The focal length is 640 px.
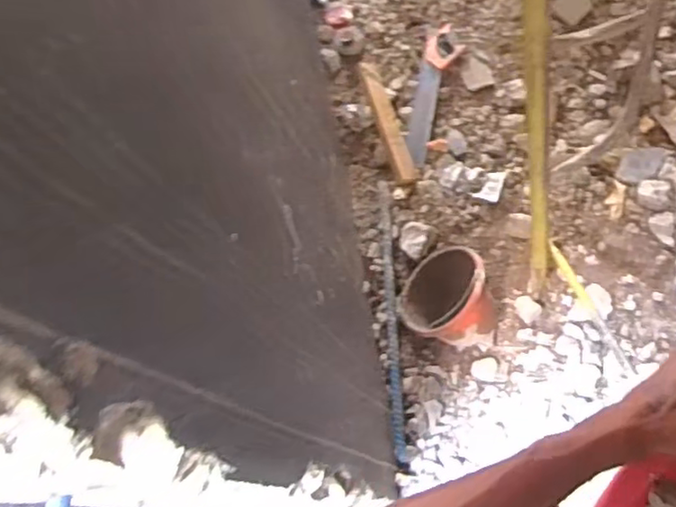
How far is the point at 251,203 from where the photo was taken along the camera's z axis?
1.163 meters

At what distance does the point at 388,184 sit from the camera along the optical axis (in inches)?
73.17

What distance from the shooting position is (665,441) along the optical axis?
1.256 feet

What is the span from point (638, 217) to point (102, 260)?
139.8 cm

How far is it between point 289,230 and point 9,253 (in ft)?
2.202

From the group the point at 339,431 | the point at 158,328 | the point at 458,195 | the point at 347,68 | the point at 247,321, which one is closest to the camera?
the point at 158,328

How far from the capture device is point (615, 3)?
189.7 cm

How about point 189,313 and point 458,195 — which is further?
point 458,195

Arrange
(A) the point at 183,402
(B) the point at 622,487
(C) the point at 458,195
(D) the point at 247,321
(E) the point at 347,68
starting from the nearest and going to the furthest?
(B) the point at 622,487 < (A) the point at 183,402 < (D) the point at 247,321 < (C) the point at 458,195 < (E) the point at 347,68

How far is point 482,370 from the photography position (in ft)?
5.157

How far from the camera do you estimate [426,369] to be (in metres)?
1.590

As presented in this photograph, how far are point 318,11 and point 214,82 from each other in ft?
3.743

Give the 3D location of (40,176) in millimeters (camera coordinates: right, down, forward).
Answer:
(-247, -66, 624)

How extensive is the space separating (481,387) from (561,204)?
54.5 centimetres

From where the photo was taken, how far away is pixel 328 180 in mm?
1675

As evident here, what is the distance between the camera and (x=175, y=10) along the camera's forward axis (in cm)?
107.1

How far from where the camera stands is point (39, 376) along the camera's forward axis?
531mm

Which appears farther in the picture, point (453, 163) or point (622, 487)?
point (453, 163)

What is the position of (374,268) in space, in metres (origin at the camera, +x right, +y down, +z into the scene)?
(0.109, 0.042, 1.736)

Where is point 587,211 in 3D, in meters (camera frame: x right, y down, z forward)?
(0.685, -0.117, 1.666)

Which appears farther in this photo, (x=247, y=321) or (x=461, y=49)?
(x=461, y=49)

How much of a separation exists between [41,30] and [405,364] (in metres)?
1.117

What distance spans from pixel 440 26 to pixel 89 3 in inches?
58.12
